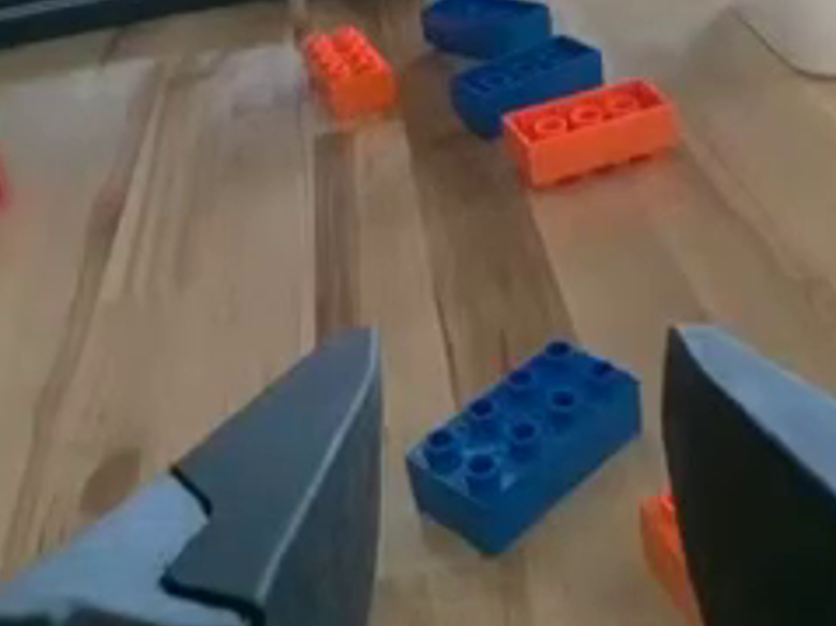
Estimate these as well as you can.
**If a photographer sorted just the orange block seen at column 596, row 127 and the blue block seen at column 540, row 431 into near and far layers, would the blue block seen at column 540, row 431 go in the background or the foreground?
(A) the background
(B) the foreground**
B

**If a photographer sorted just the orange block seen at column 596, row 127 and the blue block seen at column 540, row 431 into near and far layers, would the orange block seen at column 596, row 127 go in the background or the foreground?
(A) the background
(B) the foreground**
A

